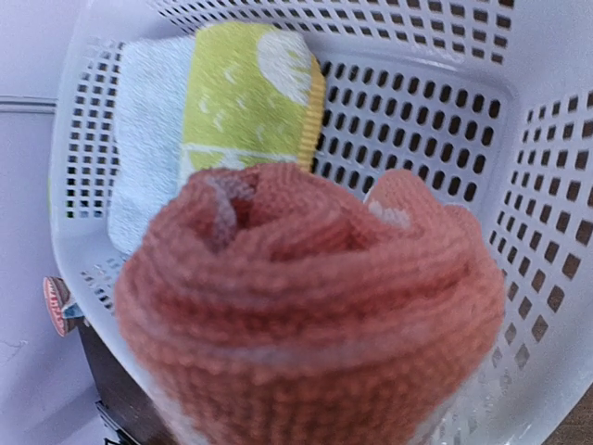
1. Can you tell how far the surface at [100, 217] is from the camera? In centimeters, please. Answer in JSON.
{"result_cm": 25.6}
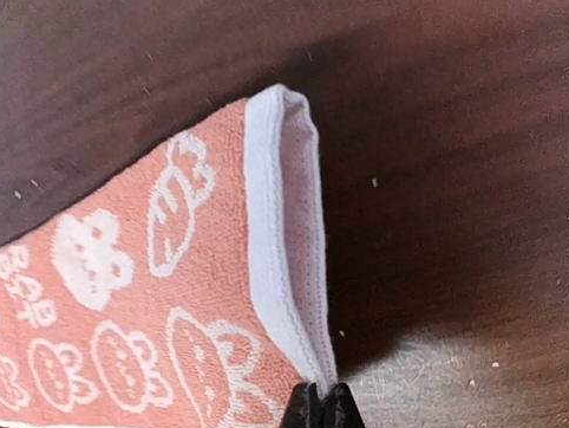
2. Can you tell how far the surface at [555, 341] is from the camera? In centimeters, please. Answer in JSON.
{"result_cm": 12.4}
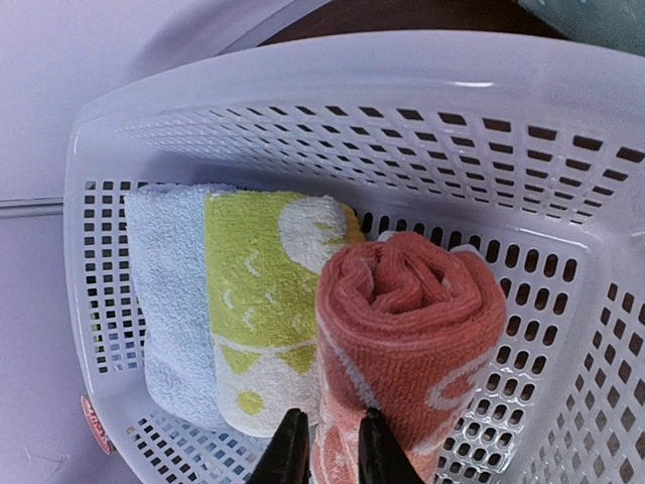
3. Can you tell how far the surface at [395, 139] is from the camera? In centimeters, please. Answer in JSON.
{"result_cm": 9.5}
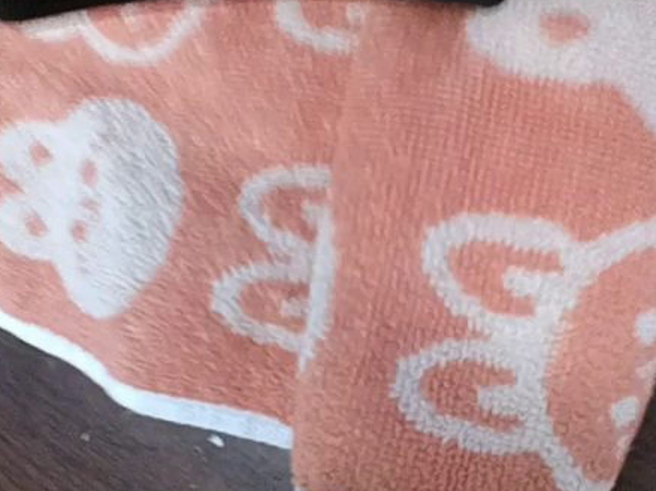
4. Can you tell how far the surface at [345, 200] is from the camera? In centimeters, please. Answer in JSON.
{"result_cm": 8.6}
